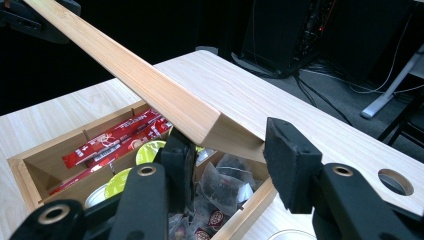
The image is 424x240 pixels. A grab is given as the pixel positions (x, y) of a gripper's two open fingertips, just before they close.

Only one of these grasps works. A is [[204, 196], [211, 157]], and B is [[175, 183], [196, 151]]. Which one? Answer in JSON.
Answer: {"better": "A", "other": "misses"}

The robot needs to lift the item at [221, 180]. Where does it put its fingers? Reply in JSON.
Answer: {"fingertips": [[202, 154], [228, 200]]}

